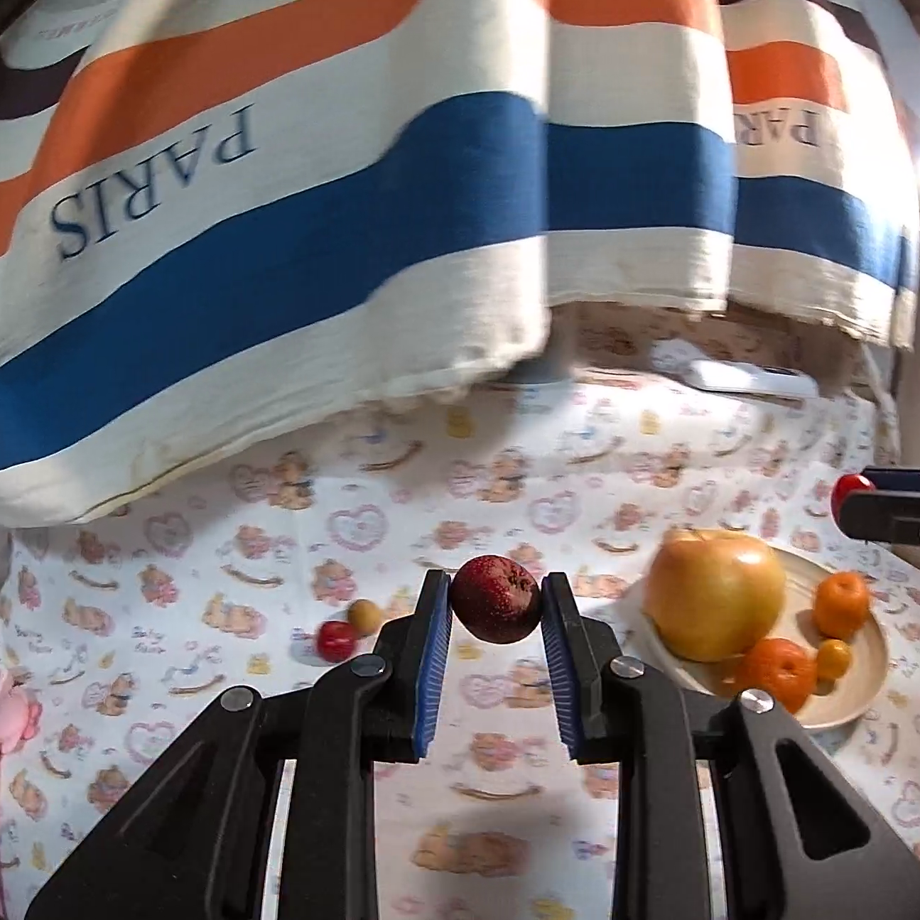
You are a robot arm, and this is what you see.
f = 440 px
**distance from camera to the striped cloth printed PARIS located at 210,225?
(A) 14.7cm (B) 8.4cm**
(A)

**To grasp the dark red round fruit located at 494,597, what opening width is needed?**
2.6cm.

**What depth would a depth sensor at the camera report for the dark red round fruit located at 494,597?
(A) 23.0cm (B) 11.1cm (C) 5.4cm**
(B)

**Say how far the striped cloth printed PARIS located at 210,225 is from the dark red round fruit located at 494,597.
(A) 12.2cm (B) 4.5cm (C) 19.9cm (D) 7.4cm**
(C)

